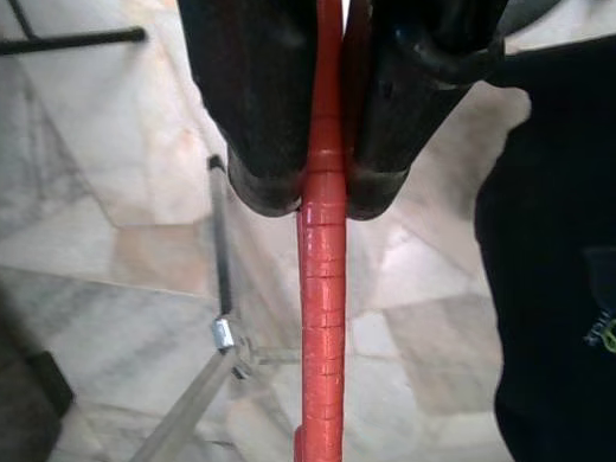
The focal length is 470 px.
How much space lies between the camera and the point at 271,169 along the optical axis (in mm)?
73

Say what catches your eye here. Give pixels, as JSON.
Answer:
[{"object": "red hanger", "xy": [321, 303]}]

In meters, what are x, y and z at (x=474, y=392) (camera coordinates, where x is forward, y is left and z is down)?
(0.869, -0.312, 0.303)

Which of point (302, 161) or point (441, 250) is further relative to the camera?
point (441, 250)

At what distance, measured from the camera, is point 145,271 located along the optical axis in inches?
34.15

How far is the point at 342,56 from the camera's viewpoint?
7.6 cm

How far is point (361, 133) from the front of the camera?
70 millimetres

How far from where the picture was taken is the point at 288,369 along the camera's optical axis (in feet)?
2.928

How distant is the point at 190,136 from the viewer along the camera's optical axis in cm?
81.2

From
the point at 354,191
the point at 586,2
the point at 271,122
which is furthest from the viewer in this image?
the point at 586,2

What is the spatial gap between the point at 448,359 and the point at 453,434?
0.160 meters

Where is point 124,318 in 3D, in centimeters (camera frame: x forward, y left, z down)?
(89.6, 35.2, 16.7)

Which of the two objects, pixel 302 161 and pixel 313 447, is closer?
pixel 302 161

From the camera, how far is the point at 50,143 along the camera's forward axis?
0.831m

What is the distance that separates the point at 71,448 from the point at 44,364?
21.4 cm

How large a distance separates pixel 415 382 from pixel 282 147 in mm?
879

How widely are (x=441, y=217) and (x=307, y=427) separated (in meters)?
0.751

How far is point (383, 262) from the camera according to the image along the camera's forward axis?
0.840 m
